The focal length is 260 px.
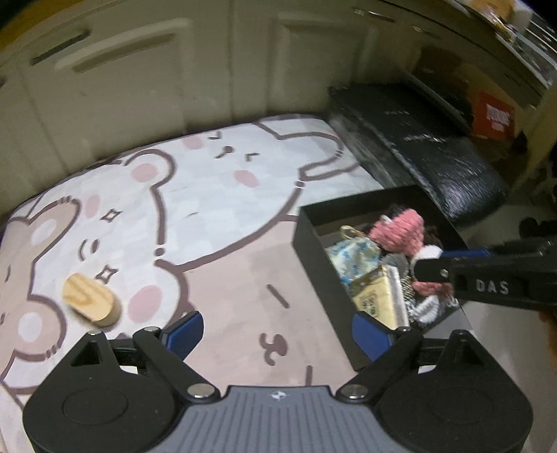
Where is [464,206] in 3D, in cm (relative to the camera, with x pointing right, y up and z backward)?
(28.1, 7.4, -31.4)

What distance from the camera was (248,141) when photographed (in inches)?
16.90

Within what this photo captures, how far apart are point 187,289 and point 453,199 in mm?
386

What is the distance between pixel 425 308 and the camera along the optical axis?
0.234m

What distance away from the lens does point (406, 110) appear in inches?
15.92

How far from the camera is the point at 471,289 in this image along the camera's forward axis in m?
0.107

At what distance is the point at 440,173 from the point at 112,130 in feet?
1.827

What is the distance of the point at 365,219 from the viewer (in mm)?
348

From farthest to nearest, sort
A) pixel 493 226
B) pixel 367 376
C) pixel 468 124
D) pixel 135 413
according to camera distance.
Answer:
pixel 493 226 > pixel 468 124 > pixel 367 376 > pixel 135 413

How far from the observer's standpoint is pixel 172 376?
6.6 centimetres

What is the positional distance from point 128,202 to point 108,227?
51 mm

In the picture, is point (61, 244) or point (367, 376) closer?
point (367, 376)

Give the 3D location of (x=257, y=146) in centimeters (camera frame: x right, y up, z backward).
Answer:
(-3.6, 18.8, -42.5)

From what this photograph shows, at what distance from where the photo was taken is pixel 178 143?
0.411m

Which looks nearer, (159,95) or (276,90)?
(159,95)

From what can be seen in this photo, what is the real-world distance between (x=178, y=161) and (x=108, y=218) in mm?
148

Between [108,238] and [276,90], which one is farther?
[276,90]

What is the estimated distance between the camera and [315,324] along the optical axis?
10.94 inches

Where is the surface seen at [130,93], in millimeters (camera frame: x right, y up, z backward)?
(-242, 264, -314)

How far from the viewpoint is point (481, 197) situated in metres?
0.326

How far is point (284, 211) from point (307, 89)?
0.956 ft

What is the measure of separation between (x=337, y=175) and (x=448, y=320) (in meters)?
0.283

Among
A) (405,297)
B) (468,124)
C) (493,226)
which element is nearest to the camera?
(405,297)
